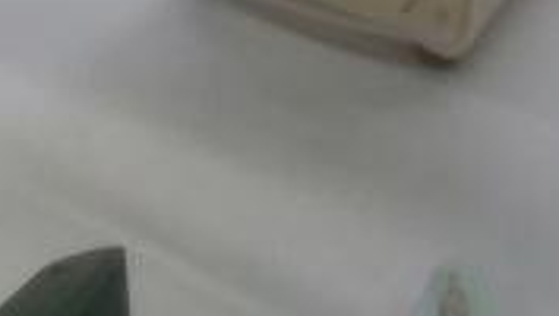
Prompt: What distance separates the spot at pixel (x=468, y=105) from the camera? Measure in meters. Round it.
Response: Roughly 0.22 m.

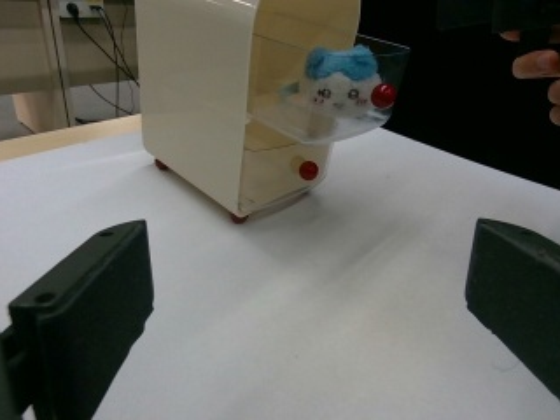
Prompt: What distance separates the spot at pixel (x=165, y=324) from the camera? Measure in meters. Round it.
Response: Roughly 0.25 m.

